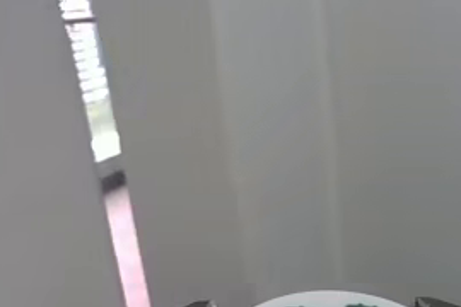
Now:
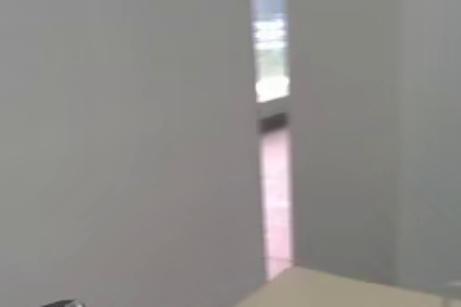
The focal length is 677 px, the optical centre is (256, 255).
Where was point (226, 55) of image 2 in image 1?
[52, 121]
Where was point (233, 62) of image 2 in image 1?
[60, 127]
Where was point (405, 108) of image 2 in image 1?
[240, 153]
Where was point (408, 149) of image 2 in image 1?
[249, 191]
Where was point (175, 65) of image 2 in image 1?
out of view
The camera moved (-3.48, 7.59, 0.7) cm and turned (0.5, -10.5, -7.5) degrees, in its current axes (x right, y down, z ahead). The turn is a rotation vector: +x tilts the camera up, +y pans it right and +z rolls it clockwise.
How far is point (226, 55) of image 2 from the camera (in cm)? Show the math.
Same point in image 1: (52, 121)
Lens distortion: small
Corrected for the turn = (52, 121) rotated by (-0.5, 10.5, 7.5) degrees = (199, 115)
Parallax in y = 115 - 55 = 60 px
Pixels from centre = 115 - 255 = -140 px
Depth = (focal length * move down - pixels from centre * move ahead) / parallax = (677 * 7.59 - (-140) * 0.7) / 60 = (5138.43 - (-98)) / 60 = 5236.43 / 60 = 87.3 cm
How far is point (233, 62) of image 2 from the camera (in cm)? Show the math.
Same point in image 1: (60, 127)
Lens distortion: small
Corrected for the turn = (60, 127) rotated by (-0.5, 10.5, 7.5) degrees = (206, 121)
Parallax in y = 121 - 62 = 59 px
Pixels from centre = 121 - 255 = -134 px
Depth = (focal length * move down - pixels from centre * move ahead) / parallax = (677 * 7.59 - (-134) * 0.7) / 59 = (5138.43 - (-93.8)) / 59 = 5232.23 / 59 = 88.7 cm
